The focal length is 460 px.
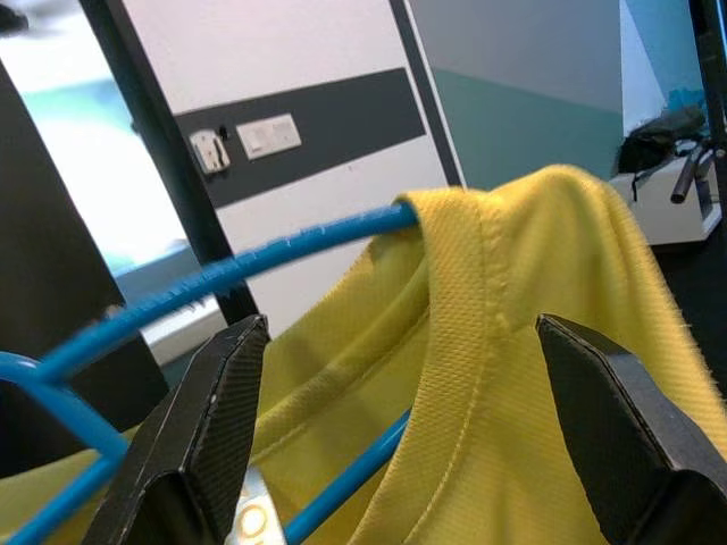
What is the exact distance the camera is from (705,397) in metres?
0.104

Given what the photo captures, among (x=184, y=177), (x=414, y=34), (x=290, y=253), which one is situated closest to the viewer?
(x=290, y=253)

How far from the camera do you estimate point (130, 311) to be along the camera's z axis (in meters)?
0.116

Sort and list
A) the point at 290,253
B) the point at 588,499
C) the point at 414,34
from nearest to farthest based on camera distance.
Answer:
the point at 588,499, the point at 290,253, the point at 414,34

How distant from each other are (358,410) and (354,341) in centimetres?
2.1

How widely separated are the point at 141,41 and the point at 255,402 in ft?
3.518

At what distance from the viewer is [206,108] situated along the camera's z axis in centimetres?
99.3

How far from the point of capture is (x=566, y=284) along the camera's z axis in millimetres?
122

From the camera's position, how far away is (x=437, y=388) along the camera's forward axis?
0.111m

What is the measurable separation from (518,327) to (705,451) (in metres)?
0.050

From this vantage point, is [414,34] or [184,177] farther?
[414,34]

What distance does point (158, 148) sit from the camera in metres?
0.975

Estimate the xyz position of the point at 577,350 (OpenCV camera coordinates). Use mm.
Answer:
(43, 17, 91)

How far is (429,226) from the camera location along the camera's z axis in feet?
0.366

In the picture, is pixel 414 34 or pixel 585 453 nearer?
pixel 585 453

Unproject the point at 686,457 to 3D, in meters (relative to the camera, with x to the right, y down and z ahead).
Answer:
(0.047, 0.028, 0.067)

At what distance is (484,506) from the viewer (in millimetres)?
114

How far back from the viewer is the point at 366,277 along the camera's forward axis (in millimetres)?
126

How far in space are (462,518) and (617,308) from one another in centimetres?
6.7

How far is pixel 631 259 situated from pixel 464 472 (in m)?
0.070

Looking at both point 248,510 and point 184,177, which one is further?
point 184,177

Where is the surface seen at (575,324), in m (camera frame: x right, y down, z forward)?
(0.046, 0.013, 0.098)
